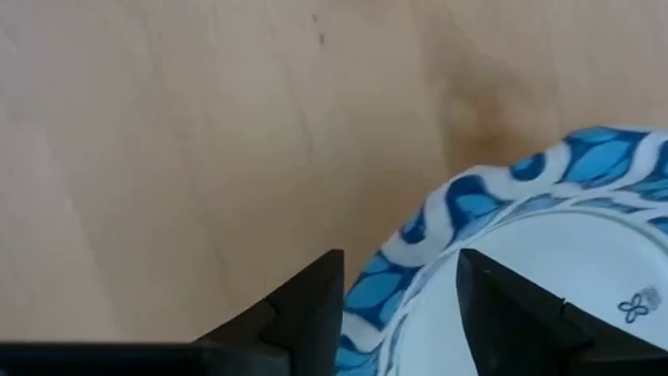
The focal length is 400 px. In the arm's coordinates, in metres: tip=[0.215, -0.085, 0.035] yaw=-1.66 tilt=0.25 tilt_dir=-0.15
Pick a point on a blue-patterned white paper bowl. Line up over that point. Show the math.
Blue-patterned white paper bowl: at (666, 182)
Where the gripper would land: (399, 256)
Gap right in the image ≈ 0.087 m
Gap up in the image ≈ 0.021 m
Image right, in the arm's axes = (cos(yaw), sin(yaw)) = (cos(-1.66), sin(-1.66)) = (-0.089, -0.996)
Image up, in the arm's axes = (-sin(yaw), cos(yaw)) = (0.996, -0.089)
Move = gap right × image right + gap up × image up = 0.087 × (-0.089, -0.996) + 0.021 × (0.996, -0.089) = (0.013, -0.089) m
New position = tip + move = (0.215, -0.085) + (0.013, -0.089) = (0.228, -0.174) m
Length of the move = √(0.013² + (-0.089)²) = 0.090 m
Lined up before moving (within 0.02 m)? 0.090 ≥ 0.02, so no
